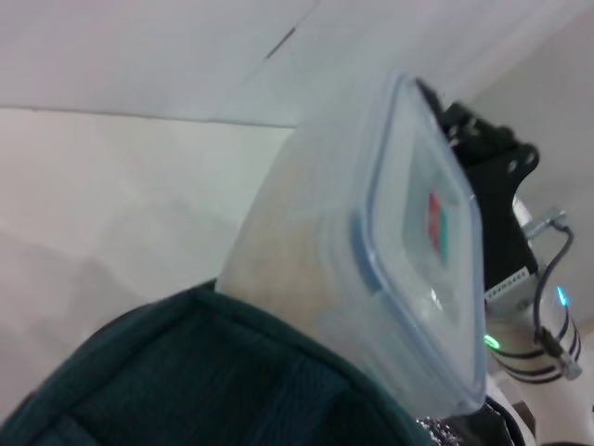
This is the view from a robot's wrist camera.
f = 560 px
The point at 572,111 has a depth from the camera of 1.4 m.
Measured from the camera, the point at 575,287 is 1.5 m away.
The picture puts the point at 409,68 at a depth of 0.9 m.
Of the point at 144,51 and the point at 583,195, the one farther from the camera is the point at 583,195.
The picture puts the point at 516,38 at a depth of 1.1 m.
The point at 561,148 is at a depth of 1.4 m.
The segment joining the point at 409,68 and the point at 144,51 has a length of 0.6 m.
